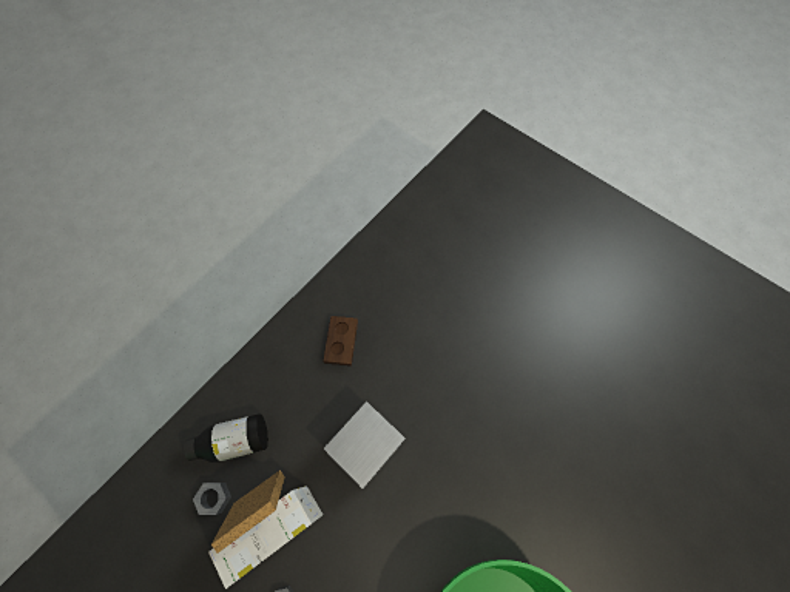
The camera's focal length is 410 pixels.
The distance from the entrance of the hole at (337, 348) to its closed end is 0.7 cm.
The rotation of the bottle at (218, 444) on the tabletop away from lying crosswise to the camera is 14°.
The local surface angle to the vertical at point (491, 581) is 90°.
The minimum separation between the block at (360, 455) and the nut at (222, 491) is 14.8 cm.
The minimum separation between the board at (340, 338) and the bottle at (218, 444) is 11.5 cm.
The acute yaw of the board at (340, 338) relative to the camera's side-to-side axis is 84°.
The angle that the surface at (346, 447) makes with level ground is 0°.
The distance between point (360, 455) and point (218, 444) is 19.3 cm.
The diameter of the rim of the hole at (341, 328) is 2.1 cm.
